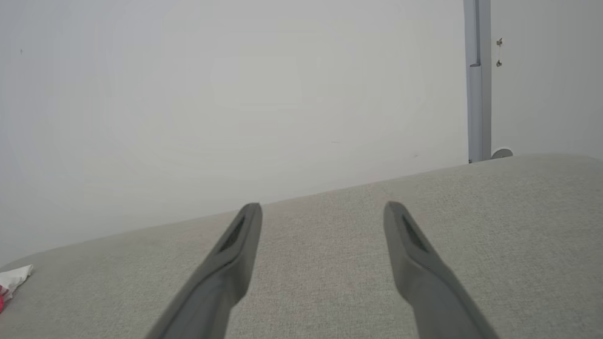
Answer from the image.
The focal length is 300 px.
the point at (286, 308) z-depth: 279 mm
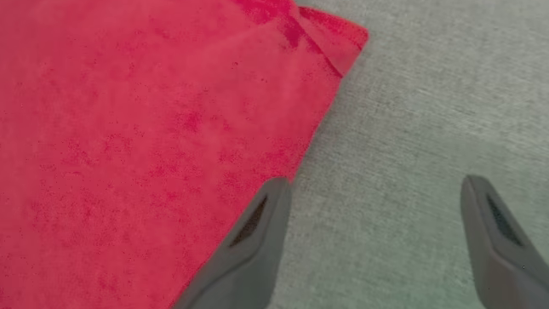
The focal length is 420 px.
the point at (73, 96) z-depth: 195 mm
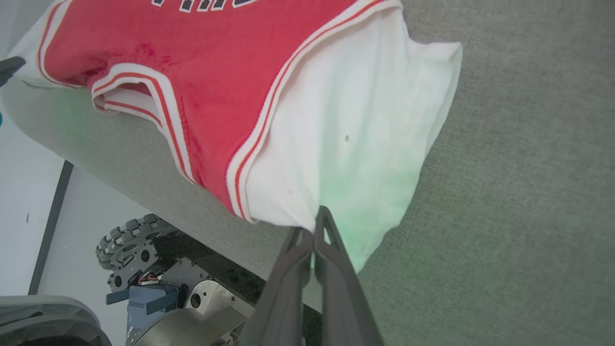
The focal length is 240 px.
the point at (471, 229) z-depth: 135 mm
